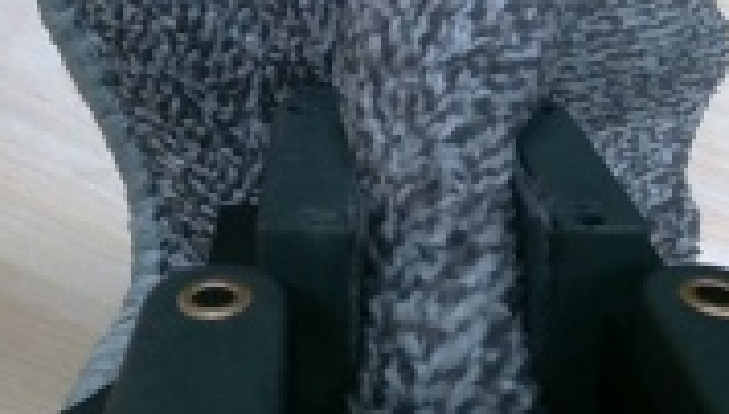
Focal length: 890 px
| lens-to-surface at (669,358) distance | 2.6 inches |
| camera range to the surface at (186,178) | 4.2 inches |
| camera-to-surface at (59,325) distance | 7.7 inches |
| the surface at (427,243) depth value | 3.3 inches |
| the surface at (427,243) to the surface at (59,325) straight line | 5.3 inches |
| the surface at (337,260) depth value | 3.0 inches |
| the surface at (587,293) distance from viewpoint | 3.1 inches |
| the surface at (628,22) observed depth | 4.9 inches |
